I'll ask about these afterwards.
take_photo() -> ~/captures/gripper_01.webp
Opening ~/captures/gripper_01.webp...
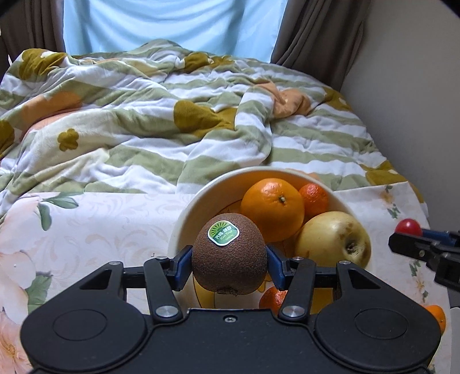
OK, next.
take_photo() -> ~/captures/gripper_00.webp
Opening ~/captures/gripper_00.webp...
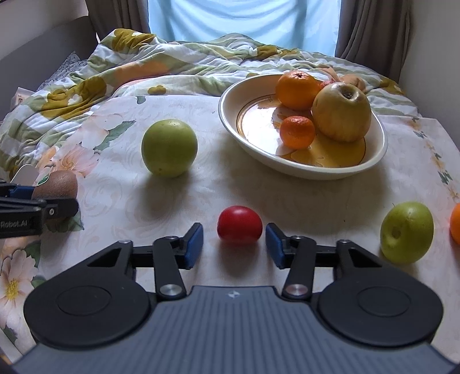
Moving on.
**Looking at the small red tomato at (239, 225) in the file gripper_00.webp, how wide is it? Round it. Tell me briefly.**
Maybe 3cm.

